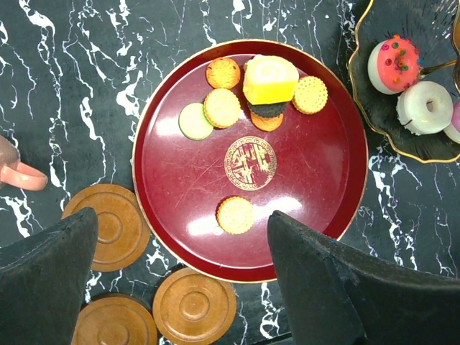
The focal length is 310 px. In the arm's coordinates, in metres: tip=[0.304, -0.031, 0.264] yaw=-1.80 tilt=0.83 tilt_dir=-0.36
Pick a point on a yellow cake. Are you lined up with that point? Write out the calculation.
Yellow cake: at (271, 73)
Going straight down, the gripper lands at: (156, 179)
Offset right in the picture ~ 0.128 m
Offset up in the picture ~ 0.124 m
Picture right, in the arm's axes = (cos(yaw), sin(yaw)) = (cos(-1.80), sin(-1.80)) = (-0.227, -0.974)
Picture up, in the arm's axes = (-sin(yaw), cos(yaw)) = (0.974, -0.227)
Move = offset right * picture right + offset up * picture up = 0.128 * (-0.227, -0.974) + 0.124 * (0.974, -0.227) = (0.092, -0.153) m
Goal = tip + move = (0.304, -0.031) + (0.092, -0.153) = (0.396, -0.184) m
Distance to move = sqrt(0.092**2 + (-0.153)**2) = 0.179 m
Lined up (within 0.02 m)? 0.179 >= 0.02, so no
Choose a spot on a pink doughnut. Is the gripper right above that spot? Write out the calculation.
Pink doughnut: at (394, 64)
Going straight down, the gripper lands at: (156, 179)
Offset right in the picture ~ 0.291 m
Offset up in the picture ~ 0.145 m
Picture right, in the arm's axes = (cos(yaw), sin(yaw)) = (cos(-1.80), sin(-1.80)) = (-0.227, -0.974)
Picture up, in the arm's axes = (-sin(yaw), cos(yaw)) = (0.974, -0.227)
Move = offset right * picture right + offset up * picture up = 0.291 * (-0.227, -0.974) + 0.145 * (0.974, -0.227) = (0.075, -0.316) m
Goal = tip + move = (0.304, -0.031) + (0.075, -0.316) = (0.379, -0.347) m
Distance to move = sqrt(0.075**2 + (-0.316)**2) = 0.325 m
Lined up (within 0.02 m)? 0.325 >= 0.02, so no
